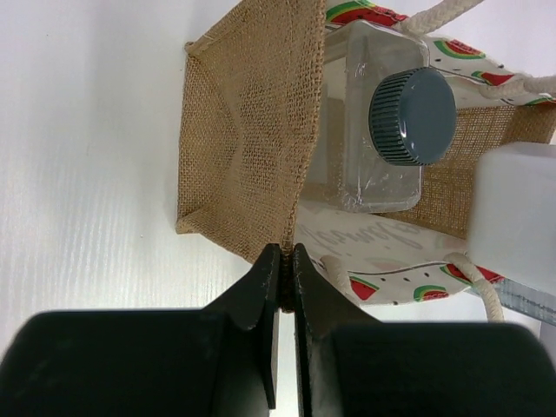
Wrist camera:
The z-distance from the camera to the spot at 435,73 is 126 mm.
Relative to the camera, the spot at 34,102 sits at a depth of 205 mm.
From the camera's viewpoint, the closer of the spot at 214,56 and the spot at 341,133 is the spot at 341,133.
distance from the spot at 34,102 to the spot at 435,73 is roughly 224 mm
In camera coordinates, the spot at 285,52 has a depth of 141 mm.
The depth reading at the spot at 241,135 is 186 mm.
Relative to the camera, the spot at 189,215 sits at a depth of 246 mm.
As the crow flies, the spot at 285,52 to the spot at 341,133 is 43 mm.
